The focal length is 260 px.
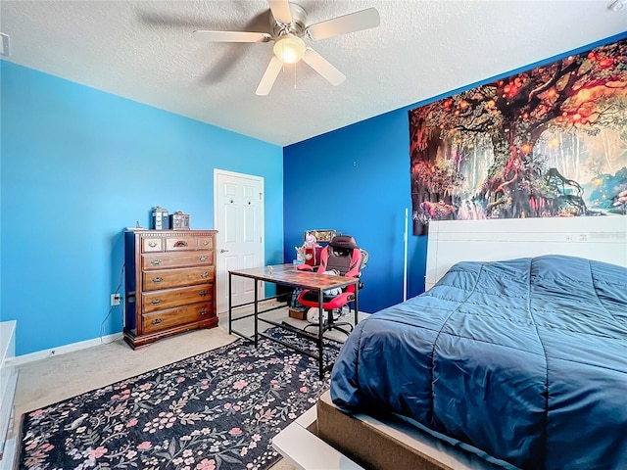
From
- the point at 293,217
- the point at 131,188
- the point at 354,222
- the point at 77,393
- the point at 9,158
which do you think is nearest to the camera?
the point at 77,393

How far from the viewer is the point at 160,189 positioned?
10.8 ft

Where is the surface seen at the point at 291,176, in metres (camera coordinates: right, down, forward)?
(-0.39, -1.04, 4.67)

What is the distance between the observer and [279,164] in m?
4.75

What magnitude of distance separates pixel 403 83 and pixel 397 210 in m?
1.42

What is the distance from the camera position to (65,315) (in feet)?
8.64

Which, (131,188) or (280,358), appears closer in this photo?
(280,358)

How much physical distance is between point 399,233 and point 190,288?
2.64 meters

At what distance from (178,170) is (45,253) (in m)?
1.59

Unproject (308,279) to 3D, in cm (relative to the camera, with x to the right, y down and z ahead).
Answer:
(-5, 41, 241)

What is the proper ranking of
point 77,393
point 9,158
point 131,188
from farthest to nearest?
point 131,188 → point 9,158 → point 77,393

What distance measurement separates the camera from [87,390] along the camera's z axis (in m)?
1.98

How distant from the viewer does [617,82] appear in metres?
2.11

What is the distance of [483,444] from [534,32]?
2825 millimetres

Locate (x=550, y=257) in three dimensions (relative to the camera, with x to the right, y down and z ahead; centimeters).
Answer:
(192, 18, 213)

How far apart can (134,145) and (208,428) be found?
3.05 m

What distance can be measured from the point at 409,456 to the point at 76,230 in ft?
11.2

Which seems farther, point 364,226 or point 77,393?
point 364,226

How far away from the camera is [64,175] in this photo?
2.64m

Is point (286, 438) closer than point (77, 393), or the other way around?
point (286, 438)

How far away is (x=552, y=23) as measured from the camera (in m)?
1.97

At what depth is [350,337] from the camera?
136 cm

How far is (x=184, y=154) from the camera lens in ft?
11.5
